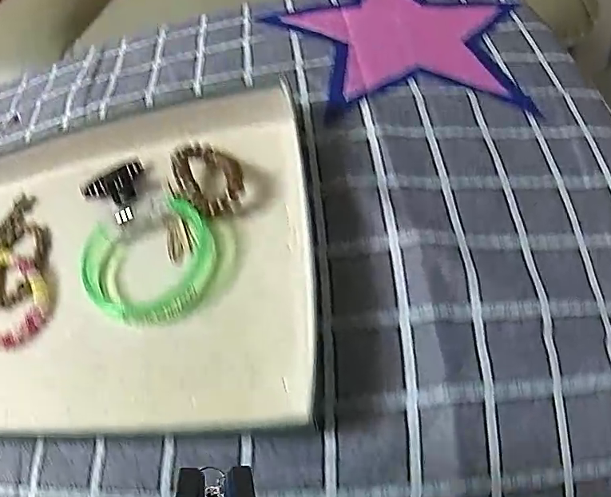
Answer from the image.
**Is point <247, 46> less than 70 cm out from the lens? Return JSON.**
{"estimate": true}

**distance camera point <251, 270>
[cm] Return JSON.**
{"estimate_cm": 26.2}

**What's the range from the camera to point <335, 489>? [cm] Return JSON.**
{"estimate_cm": 19.8}

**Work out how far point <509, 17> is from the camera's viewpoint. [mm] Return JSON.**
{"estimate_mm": 377}

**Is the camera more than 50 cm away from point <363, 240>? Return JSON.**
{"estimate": false}

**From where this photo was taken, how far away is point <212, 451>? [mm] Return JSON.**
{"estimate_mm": 213}

